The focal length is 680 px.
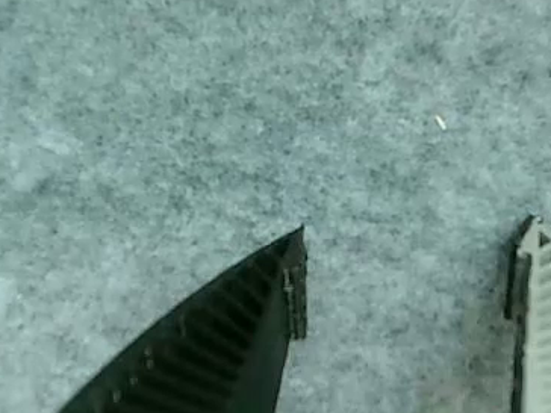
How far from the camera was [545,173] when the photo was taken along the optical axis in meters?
0.120

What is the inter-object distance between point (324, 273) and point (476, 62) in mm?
47

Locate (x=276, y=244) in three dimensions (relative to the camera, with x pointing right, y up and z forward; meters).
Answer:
(0.000, -0.007, 0.120)

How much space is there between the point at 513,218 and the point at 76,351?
8.5 centimetres

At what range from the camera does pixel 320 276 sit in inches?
5.04

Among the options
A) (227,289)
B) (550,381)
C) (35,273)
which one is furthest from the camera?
(35,273)

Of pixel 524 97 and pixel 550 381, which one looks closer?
pixel 550 381

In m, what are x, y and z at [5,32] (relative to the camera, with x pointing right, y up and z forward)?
(-0.046, 0.030, 0.121)

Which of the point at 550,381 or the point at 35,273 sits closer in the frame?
the point at 550,381

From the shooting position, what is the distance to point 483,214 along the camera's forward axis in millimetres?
123

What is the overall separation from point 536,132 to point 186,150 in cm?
6.3

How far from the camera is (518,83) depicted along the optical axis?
0.381 feet

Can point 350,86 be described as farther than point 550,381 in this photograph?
Yes

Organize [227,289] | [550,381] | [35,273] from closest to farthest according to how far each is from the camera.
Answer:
[550,381]
[227,289]
[35,273]

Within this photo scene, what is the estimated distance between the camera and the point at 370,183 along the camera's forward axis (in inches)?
4.83

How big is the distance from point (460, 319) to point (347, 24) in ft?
0.193

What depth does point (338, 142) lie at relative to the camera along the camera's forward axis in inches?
4.77

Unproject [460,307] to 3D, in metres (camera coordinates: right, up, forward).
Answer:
(0.035, -0.019, 0.128)

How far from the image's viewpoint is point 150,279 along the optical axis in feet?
0.427

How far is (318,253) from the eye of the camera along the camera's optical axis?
12.7 centimetres

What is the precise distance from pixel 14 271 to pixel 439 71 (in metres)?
0.085

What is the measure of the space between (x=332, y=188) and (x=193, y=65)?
0.107 ft

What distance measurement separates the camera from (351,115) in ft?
0.392
